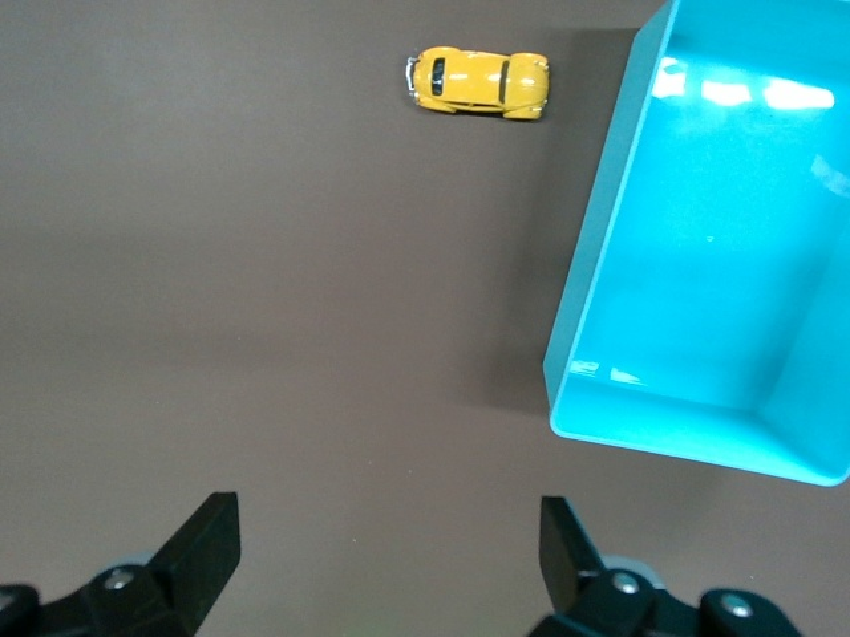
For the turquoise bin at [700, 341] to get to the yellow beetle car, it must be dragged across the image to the left.
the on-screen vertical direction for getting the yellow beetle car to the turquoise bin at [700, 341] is down
